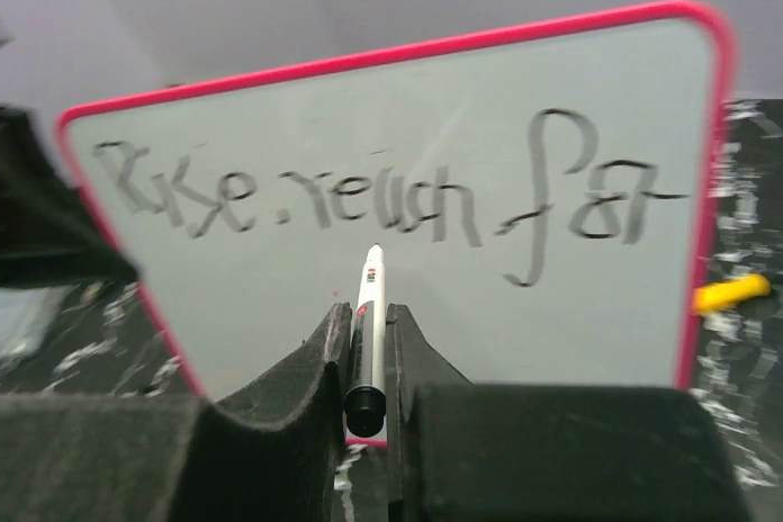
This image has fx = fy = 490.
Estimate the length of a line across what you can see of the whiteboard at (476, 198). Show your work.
Actual span ≈ 34.4 cm
Edge pixels: (92, 208), (705, 193)
Span in the image = √((705 - 92)² + (208 - 193)²) = 613 px
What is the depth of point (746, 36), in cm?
49.6
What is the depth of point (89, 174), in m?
0.29
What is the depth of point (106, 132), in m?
0.28
